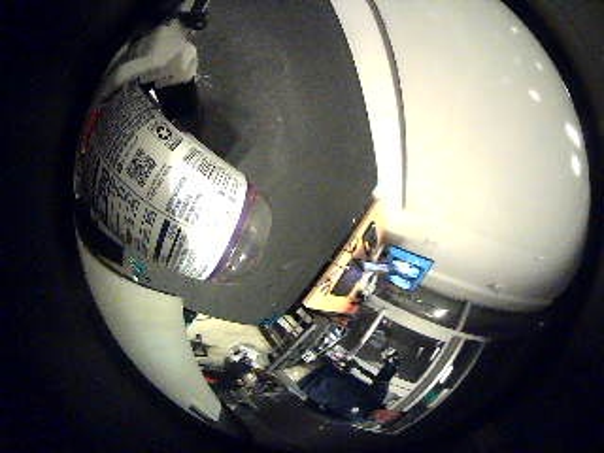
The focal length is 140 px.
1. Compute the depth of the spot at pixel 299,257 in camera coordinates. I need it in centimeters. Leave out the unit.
42.8
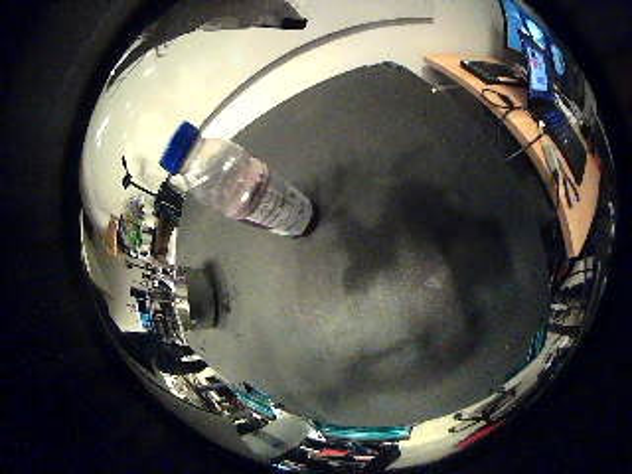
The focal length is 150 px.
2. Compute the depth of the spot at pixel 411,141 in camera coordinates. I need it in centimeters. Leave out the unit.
23.7
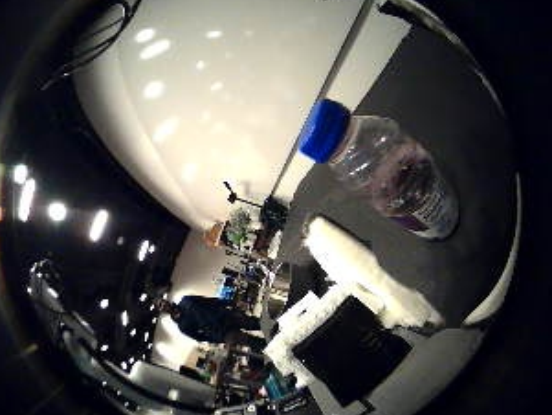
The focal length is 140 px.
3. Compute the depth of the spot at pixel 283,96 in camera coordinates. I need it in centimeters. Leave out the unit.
52.4
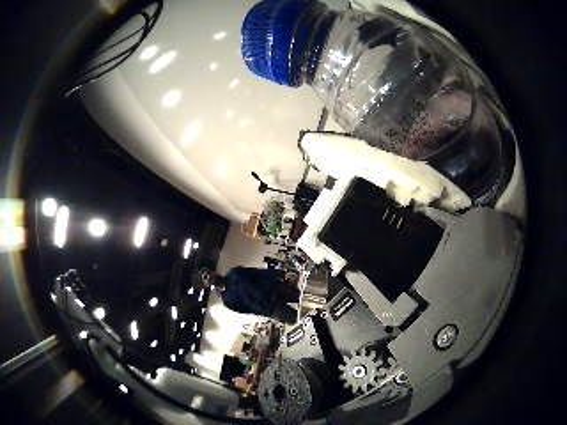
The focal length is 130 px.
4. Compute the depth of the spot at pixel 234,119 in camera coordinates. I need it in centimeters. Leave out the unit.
71.9
